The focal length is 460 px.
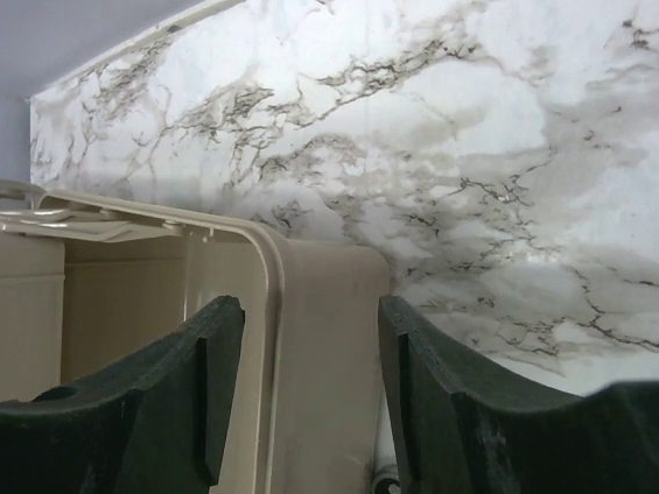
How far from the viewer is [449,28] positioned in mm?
232

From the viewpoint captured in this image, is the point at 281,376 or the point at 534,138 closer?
the point at 281,376

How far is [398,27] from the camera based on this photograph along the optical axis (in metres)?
0.249

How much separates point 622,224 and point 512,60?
89 mm

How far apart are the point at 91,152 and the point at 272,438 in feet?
1.383

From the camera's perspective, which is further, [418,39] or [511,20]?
[418,39]

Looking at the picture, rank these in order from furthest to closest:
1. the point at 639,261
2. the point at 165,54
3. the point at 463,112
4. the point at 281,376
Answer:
the point at 165,54
the point at 463,112
the point at 639,261
the point at 281,376

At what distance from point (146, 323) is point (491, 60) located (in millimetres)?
279

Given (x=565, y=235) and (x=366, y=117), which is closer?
(x=565, y=235)

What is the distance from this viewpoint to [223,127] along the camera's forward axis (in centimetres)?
34.2

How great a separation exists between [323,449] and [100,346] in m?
0.182

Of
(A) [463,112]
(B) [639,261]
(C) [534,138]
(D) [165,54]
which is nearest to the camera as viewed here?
(B) [639,261]

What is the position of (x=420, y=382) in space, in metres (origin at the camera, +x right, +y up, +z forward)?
(0.016, -0.024, 0.082)

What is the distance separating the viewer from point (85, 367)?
0.288 m

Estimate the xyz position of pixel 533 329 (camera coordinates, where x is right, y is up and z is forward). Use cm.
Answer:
(9.4, -3.8, 21.1)

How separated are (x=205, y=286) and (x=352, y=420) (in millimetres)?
168

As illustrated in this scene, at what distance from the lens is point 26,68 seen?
1.618 feet

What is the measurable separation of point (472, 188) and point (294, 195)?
119 millimetres

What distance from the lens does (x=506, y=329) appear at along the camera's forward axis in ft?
0.716

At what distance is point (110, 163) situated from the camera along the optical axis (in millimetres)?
447

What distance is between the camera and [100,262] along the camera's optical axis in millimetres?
292

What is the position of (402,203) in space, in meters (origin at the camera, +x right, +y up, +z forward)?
(0.040, 0.024, 0.251)

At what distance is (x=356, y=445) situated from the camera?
8.99 inches
